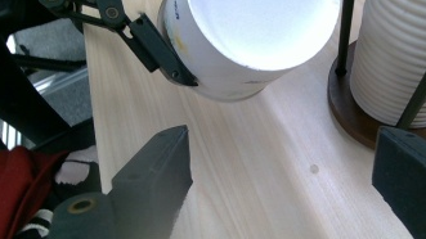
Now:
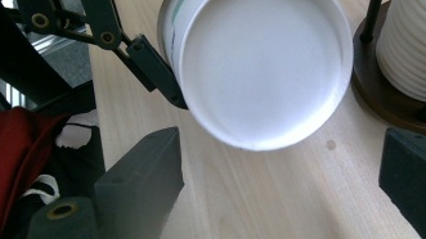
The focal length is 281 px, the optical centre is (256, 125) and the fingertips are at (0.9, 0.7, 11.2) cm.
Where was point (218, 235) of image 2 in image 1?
out of view
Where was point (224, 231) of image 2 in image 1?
out of view
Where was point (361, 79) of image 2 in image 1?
[337, 107]
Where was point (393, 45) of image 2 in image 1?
[362, 73]
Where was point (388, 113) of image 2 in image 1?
[363, 138]
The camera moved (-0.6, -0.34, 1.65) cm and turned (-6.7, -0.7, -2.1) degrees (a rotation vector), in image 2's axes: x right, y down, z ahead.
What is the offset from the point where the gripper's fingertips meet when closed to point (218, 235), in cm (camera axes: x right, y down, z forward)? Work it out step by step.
Match in image 1: out of view, so can't triangulate
Depth by eye ≈ 16.8 cm
Right of the camera = (x - centre x) × depth / focal length = (218 - 256) × 16.8 / 281 = -2.3 cm
Down from the camera = (y - centre y) × depth / focal length = (235 - 125) × 16.8 / 281 = 6.6 cm
From the fingertips = (right, down, depth) - fingertips = (-2.3, 6.6, 16.8) - (0.9, 0.7, 11.2) = (-3.2, 5.9, 5.6) cm
Would the fingertips close on that exact spot? no
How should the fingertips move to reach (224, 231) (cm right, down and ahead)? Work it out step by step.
Match in image 1: out of view, so can't triangulate
Depth by eye ≈ 16.8 cm
Right of the camera = (x - centre x) × depth / focal length = (224 - 256) × 16.8 / 281 = -1.9 cm
Down from the camera = (y - centre y) × depth / focal length = (231 - 125) × 16.8 / 281 = 6.3 cm
From the fingertips = (right, down, depth) - fingertips = (-1.9, 6.3, 16.8) - (0.9, 0.7, 11.2) = (-2.8, 5.6, 5.6) cm
Would the fingertips close on that exact spot? no
